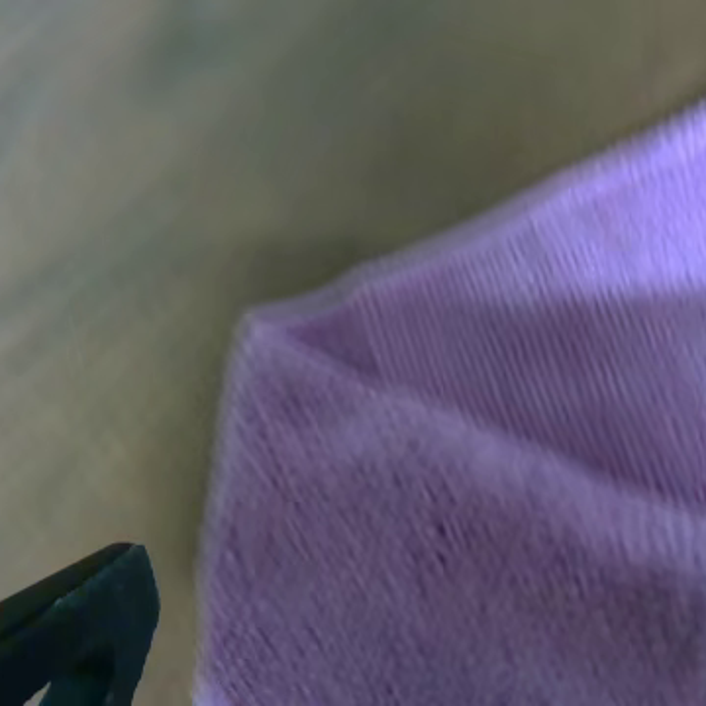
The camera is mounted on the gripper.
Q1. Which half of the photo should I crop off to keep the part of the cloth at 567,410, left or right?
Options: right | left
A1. left

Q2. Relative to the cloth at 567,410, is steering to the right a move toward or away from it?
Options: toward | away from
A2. toward

